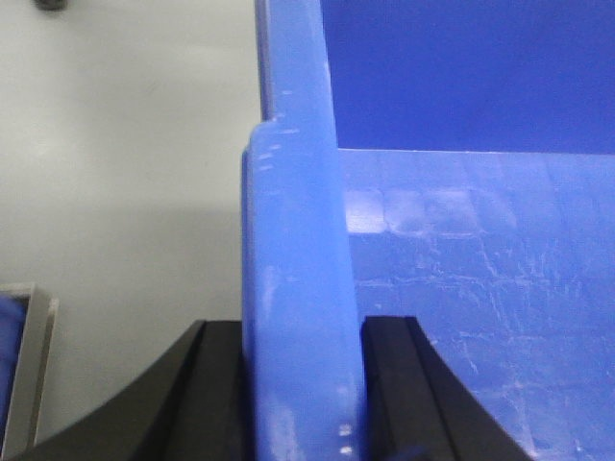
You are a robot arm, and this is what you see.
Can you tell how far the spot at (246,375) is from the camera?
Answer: About 89mm.
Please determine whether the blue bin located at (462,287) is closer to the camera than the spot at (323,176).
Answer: No.
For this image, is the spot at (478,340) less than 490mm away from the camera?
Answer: Yes.
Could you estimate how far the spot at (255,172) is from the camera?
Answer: About 97mm.
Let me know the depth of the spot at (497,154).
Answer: About 340mm.
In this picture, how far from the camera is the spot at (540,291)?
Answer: About 304mm.
